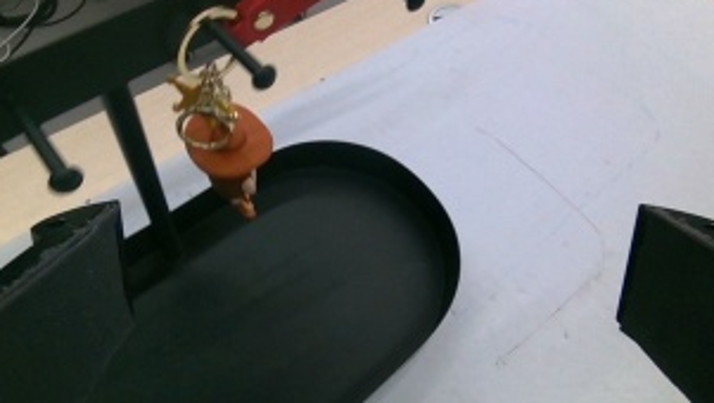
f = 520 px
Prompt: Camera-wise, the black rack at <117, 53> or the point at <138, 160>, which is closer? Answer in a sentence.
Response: Measured from the camera, the closer of the black rack at <117, 53> and the point at <138, 160> is the black rack at <117, 53>.

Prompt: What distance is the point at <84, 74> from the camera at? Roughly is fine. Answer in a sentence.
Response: Seen from the camera, the point at <84, 74> lies at a depth of 0.16 metres.

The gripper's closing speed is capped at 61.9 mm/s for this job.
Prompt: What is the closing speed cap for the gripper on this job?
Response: 61.9 mm/s

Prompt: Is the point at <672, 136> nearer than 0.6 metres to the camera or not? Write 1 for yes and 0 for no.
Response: 1

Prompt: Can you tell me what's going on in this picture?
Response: A keychain with a small hatted figure hangs from a peg on a black stand with a rounded tray base, with dark gripper jaws at both sides of the view.

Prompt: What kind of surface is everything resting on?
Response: A white-covered tabletop

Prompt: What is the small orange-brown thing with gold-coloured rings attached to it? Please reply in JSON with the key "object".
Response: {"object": "keychain"}

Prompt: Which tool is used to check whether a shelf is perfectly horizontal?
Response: A spirit level

